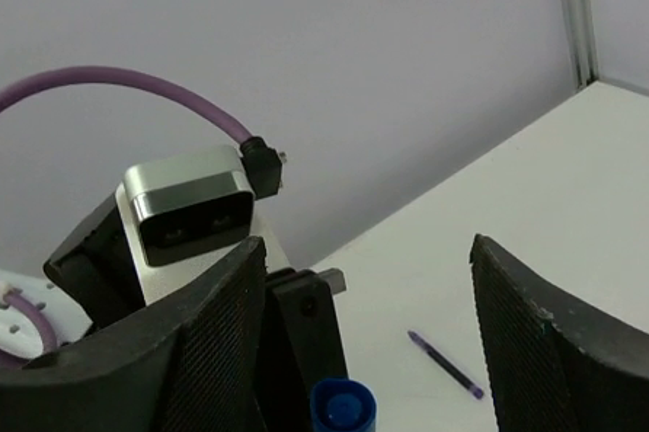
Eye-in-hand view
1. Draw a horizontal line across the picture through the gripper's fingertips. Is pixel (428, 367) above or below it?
Below
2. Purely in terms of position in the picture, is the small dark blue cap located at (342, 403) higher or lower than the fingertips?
Lower
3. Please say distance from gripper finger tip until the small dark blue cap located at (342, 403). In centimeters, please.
Approximately 3.7 cm
